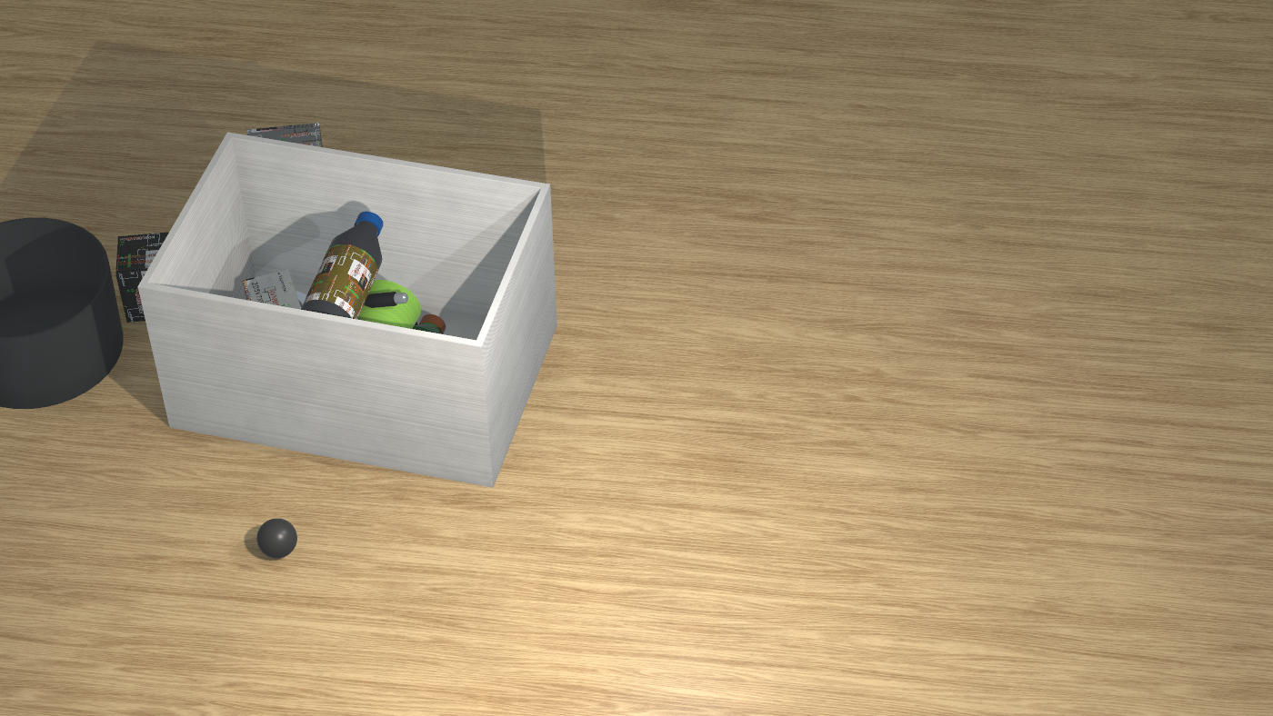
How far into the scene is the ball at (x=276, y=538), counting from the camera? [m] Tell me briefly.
2.47 m or so.
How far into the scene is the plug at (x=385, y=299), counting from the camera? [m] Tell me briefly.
2.56 m or so.
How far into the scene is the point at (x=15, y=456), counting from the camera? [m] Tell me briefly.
2.61 m or so.
